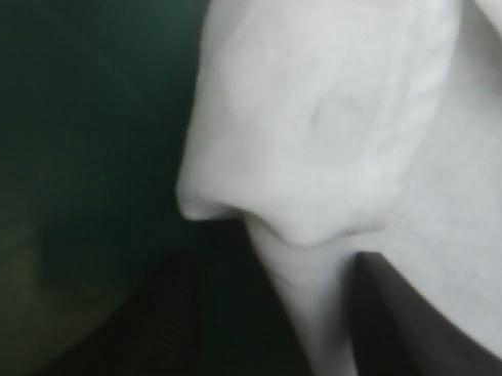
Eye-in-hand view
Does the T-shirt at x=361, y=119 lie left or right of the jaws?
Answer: right
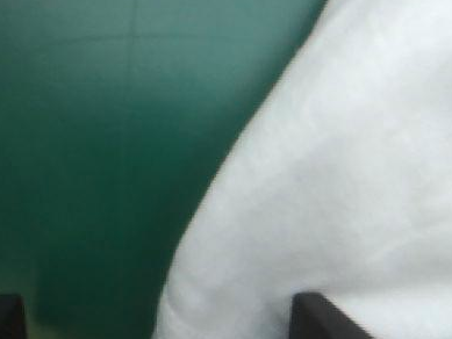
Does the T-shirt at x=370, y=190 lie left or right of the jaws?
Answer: right
